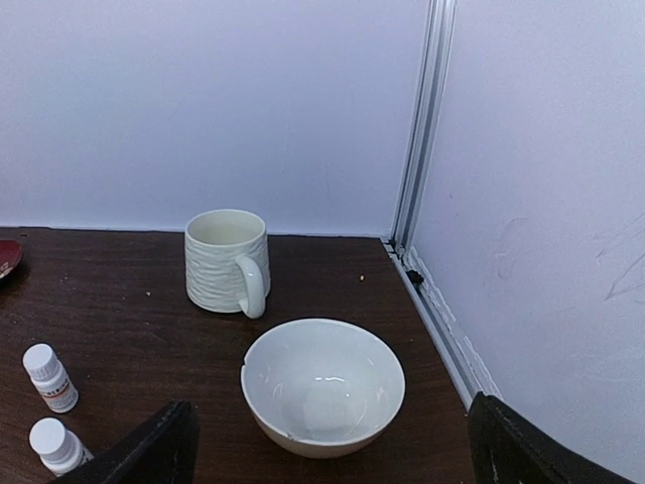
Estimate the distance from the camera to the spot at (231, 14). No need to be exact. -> Roughly 41 cm.
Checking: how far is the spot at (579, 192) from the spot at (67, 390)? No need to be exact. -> Roughly 46 cm.
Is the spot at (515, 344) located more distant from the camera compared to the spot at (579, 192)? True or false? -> True.
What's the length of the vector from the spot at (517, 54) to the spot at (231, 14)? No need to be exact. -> Roughly 38 cm.
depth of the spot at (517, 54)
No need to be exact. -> Roughly 30 cm.
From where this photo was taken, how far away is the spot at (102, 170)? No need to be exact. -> Roughly 47 cm.
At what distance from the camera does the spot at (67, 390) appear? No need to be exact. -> Roughly 21 cm.
